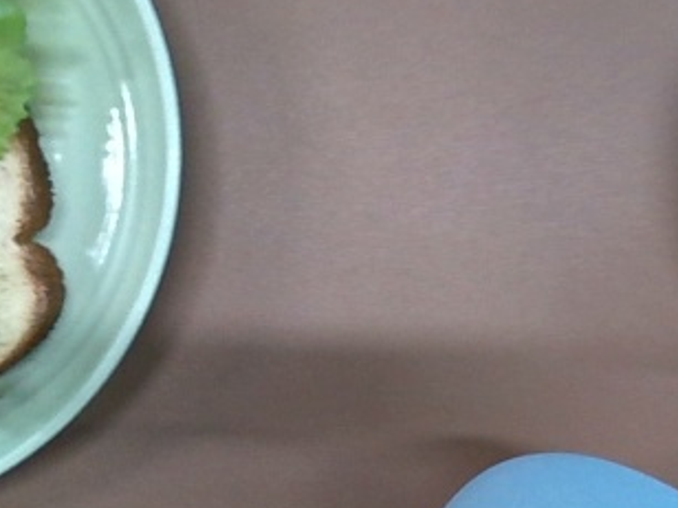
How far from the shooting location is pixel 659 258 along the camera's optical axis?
0.813ft

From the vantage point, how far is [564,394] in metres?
0.249

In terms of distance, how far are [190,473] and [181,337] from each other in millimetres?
41

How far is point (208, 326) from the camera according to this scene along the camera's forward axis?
257 mm

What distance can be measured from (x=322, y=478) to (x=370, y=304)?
5.4 centimetres

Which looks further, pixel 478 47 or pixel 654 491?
pixel 478 47

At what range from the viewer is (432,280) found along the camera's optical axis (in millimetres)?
253

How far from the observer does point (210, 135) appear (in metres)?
0.259

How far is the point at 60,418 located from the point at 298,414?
2.57 inches

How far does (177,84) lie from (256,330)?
7.5cm

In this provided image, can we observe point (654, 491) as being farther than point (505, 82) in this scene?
No

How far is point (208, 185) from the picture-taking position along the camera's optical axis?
0.258 meters

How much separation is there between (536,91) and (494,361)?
0.081m

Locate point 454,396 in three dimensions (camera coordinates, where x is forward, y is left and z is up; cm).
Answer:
(25.2, -3.5, -4.3)

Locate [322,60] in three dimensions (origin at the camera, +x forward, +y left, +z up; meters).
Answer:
(0.257, 0.004, 0.056)

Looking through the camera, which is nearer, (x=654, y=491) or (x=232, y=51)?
(x=654, y=491)

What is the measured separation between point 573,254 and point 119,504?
0.507 ft

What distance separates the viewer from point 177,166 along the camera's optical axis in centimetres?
23.2

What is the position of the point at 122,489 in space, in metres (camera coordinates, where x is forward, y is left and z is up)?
(0.258, 0.064, -0.070)

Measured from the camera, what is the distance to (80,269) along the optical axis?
25.1cm

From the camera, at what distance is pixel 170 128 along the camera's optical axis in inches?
9.18
